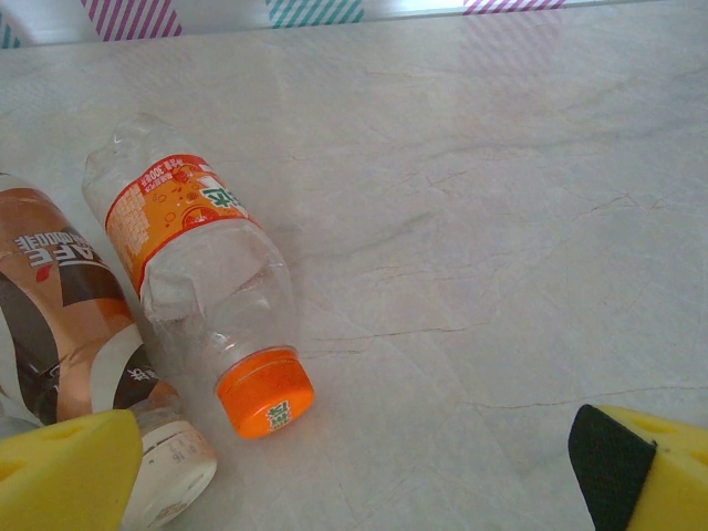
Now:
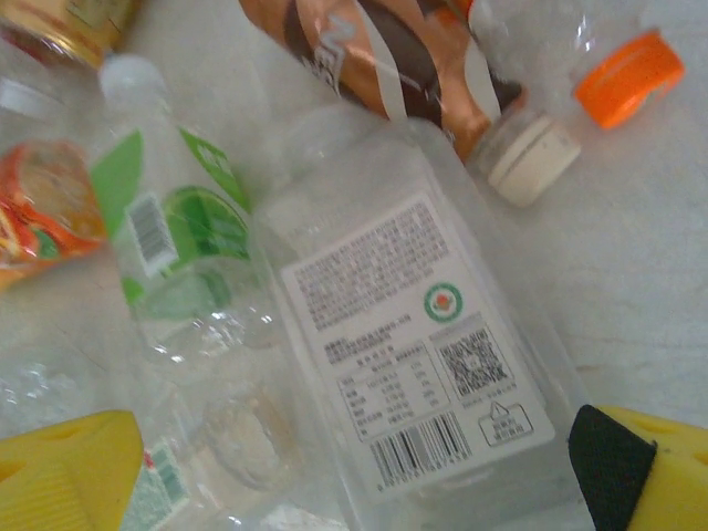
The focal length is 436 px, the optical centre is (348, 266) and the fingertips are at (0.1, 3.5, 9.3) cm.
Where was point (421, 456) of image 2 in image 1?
out of view
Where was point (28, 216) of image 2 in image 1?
out of view
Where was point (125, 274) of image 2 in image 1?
out of view
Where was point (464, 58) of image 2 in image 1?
[100, 348]
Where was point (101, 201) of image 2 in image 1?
out of view
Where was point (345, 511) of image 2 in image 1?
out of view
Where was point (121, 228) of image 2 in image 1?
out of view
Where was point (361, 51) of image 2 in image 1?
out of view
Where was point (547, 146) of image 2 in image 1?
[153, 460]
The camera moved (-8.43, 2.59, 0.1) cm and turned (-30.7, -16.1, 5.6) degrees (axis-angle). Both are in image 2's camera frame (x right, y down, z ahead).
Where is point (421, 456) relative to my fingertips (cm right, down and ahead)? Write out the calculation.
In image 1: out of view, so can't triangulate
Depth ~ 14.5 cm
Right of the camera = (x - centre x) * depth / focal length = (421 - 348) * 14.5 / 436 = 2.4 cm
Down from the camera = (y - centre y) * depth / focal length = (456 - 266) * 14.5 / 436 = 6.3 cm
Offset = (right, down, depth) - fingertips = (2.4, 6.3, 14.5) - (0.1, 3.5, 9.3) = (2.3, 2.8, 5.2) cm
Would closing now pinch that exact spot? no
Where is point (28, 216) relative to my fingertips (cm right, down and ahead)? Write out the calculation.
In image 1: out of view, so can't triangulate
Depth ~ 21.6 cm
Right of the camera ~ -16.1 cm
Down from the camera ~ -2.5 cm
Offset = (right, down, depth) - fingertips = (-16.1, -2.5, 21.6) - (0.1, 3.5, 9.3) = (-16.2, -6.0, 12.3) cm
Would closing now pinch that exact spot? no
